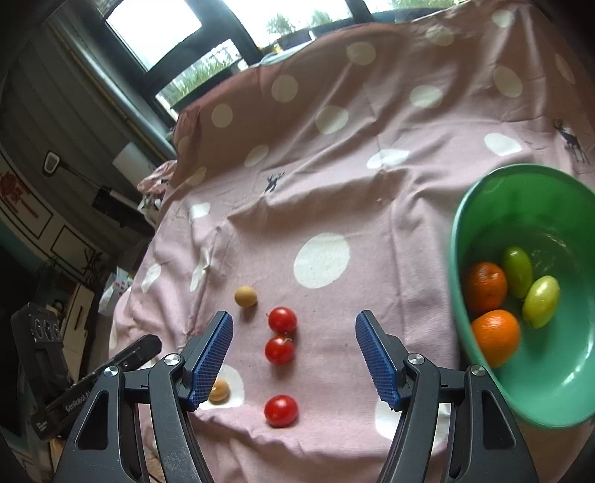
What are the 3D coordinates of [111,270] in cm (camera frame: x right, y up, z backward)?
(-184.1, -15.7, -172.6)

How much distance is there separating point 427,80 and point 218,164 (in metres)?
0.55

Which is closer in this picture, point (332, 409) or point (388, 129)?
point (332, 409)

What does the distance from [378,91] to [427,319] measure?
1.397ft

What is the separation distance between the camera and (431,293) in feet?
0.51

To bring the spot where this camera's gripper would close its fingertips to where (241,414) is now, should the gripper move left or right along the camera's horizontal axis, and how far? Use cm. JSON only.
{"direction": "left", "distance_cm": 5.3}

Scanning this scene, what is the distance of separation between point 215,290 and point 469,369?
29.7cm

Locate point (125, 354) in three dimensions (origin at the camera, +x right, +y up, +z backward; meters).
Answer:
(-0.135, -0.079, -0.131)

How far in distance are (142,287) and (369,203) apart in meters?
0.47

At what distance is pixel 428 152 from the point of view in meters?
0.27

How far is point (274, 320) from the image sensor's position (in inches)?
8.57

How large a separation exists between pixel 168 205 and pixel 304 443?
0.65 meters

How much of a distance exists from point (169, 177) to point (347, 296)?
74.0 cm

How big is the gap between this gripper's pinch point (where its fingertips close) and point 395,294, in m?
0.10

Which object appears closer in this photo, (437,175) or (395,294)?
(395,294)

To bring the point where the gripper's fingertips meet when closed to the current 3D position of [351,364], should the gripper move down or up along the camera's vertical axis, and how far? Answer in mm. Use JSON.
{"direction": "down", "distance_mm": 59}

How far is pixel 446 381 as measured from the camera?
0.06 metres

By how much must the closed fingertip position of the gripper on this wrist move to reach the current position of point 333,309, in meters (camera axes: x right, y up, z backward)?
(0.036, -0.018, -0.092)

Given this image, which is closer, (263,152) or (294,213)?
(294,213)

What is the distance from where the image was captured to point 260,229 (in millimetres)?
323

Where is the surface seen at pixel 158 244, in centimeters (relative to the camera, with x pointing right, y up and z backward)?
(-32.8, 2.5, -47.4)

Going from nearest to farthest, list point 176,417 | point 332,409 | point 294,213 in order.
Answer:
point 176,417, point 332,409, point 294,213

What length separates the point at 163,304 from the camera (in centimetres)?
32.8

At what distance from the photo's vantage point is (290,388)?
191mm

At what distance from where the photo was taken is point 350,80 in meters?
0.37

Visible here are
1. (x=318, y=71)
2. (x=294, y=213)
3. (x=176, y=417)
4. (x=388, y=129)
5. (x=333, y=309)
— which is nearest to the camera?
(x=176, y=417)

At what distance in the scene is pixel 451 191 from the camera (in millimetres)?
196
